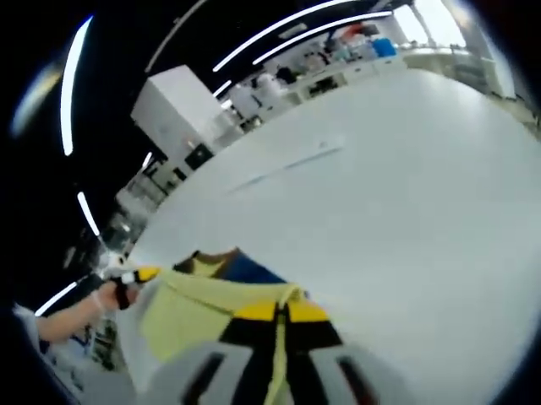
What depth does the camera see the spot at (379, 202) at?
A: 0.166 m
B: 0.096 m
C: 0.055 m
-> A
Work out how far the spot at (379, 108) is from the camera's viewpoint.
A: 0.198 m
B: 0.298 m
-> B
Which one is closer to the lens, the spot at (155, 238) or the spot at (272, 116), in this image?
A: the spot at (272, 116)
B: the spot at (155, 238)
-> B
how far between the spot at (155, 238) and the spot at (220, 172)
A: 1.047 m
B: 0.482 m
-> B
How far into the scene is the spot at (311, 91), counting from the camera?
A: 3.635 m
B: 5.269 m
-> A
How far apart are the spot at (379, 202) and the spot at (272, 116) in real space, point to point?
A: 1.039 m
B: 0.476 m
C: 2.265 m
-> C
